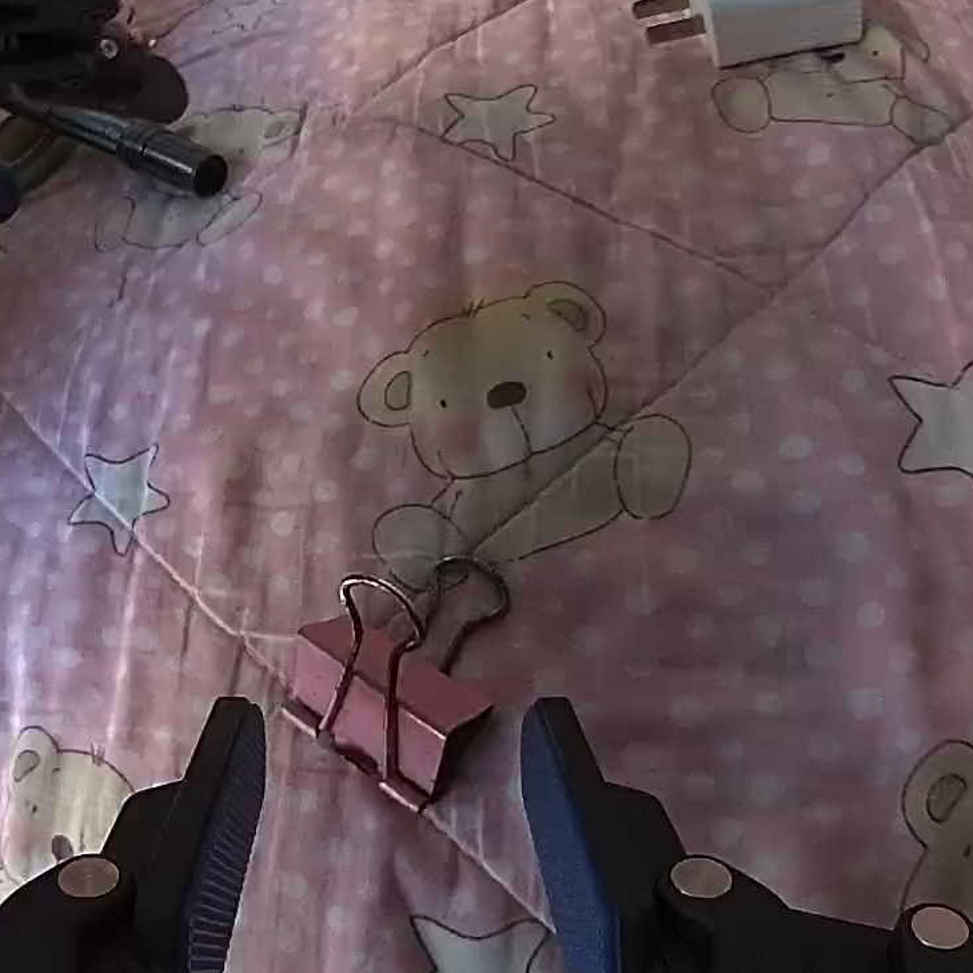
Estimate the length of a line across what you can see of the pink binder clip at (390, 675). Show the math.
Real span ≈ 4.1 cm
Edges: (343, 754), (463, 558)
Span in the image = sqrt((463 - 343)^2 + (754 - 558)^2) = 230 px
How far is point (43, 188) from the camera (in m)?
0.253
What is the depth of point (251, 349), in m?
0.185
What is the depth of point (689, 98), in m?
0.169
